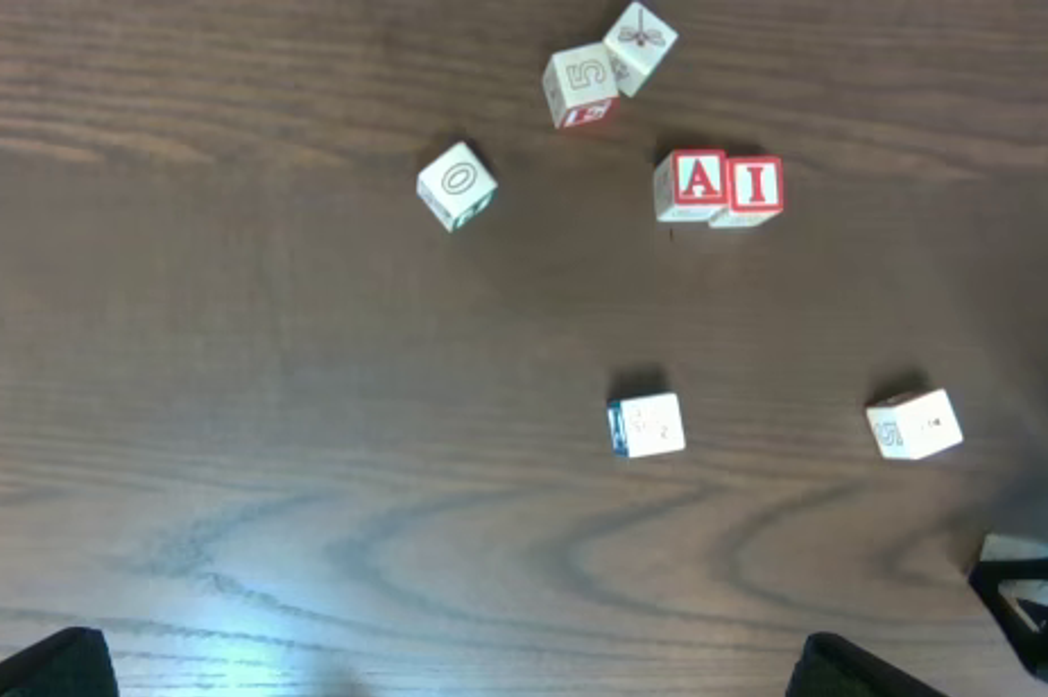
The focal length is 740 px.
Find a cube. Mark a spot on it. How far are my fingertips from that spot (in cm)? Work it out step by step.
Where the fingertips would meet: pixel (436, 669), depth ~ 9.5 cm
Cube: pixel (915, 419), depth ~ 39.3 cm
Ahead = object depth - fingertip depth = 39.3 - 9.5 = 29.8 cm
Right of the fingertips ~ 25.5 cm
Down from the fingertips ~ -2.8 cm
Straight-line distance = sqrt(ahead**2 + right**2 + down**2) = sqrt(29.8**2 + 25.5**2 + (-2.8)**2) = 39.3 cm
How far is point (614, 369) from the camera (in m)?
0.413
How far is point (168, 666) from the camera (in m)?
0.395
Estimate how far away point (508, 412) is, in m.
0.409
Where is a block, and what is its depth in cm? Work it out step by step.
Location: (456, 182)
Opposite edges: (436, 161), (477, 212)
Apparent size = sqrt((477 - 436)**2 + (212 - 161)**2) = 65 px
Real size ~ 3.4 cm
Distance from the camera = focal length * real size / apparent size = 740 * 3.4 / 65 = 38.7 cm
